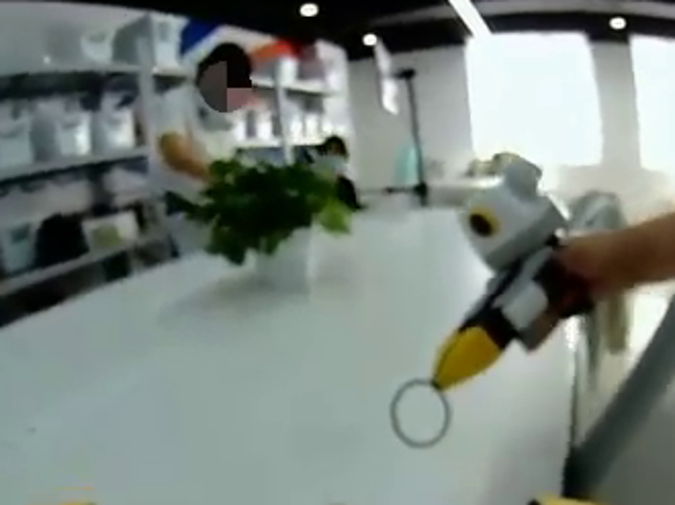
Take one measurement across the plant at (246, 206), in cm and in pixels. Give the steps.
True size ~ 30.1 cm
Opposite edges: (198, 222), (331, 181)
Size in the image = sqrt((331 - 198)**2 + (222 - 181)**2) = 139 px
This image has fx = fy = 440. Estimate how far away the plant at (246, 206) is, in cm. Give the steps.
Depth = focal length * true size / size in the image = 440 * 30.1 / 139 = 95.3 cm
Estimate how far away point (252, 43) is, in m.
3.726
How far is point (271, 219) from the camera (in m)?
0.886
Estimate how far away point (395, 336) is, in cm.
65.8
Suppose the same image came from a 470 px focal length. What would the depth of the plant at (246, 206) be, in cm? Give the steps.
Depth = focal length * true size / size in the image = 470 * 30.1 / 139 = 101.8 cm
